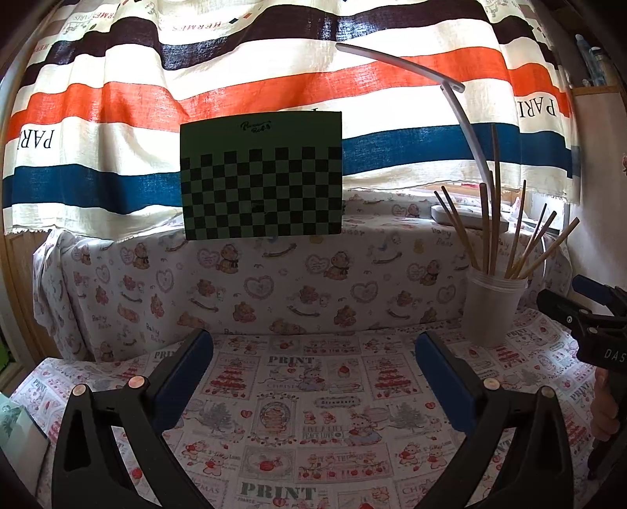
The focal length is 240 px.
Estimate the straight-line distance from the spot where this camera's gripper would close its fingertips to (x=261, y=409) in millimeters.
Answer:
129

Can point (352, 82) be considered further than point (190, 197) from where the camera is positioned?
Yes

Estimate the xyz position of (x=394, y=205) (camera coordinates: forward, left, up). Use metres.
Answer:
(0.381, -0.138, 0.094)

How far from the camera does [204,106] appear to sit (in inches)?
10.14

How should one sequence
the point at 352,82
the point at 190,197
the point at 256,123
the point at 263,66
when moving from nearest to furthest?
the point at 256,123, the point at 190,197, the point at 263,66, the point at 352,82

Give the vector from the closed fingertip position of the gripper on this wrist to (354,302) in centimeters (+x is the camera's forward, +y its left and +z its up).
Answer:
(17.5, -5.5, -1.9)

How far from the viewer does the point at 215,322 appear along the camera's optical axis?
0.297 metres

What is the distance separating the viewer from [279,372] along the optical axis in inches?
9.68

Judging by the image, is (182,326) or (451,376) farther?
(182,326)

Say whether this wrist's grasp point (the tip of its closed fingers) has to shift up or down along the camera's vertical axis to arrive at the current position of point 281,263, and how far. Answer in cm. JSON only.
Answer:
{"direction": "up", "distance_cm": 3.3}

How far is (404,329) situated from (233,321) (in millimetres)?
235

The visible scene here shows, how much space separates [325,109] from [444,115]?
8.25 inches

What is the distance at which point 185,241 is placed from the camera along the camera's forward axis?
0.862 ft

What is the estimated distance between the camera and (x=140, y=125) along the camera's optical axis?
8.89 inches

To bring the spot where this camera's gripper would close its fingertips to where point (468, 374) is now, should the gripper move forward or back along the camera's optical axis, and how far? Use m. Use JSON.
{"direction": "back", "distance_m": 0.065}

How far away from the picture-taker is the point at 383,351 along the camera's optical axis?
0.277 meters

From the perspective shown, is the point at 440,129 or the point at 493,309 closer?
the point at 493,309

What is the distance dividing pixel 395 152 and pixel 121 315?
0.524 metres

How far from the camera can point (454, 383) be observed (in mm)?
66

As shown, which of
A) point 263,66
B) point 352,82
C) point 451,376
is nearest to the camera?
point 451,376

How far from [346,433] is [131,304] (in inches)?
13.09

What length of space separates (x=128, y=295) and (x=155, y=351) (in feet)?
0.303

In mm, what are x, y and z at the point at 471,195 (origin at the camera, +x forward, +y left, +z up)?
(394, -321, 133)

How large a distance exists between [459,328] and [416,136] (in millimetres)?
321

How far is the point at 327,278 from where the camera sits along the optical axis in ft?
0.960

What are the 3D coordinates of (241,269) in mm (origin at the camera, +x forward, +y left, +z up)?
(279, 84, -9)

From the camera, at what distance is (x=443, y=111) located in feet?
1.021
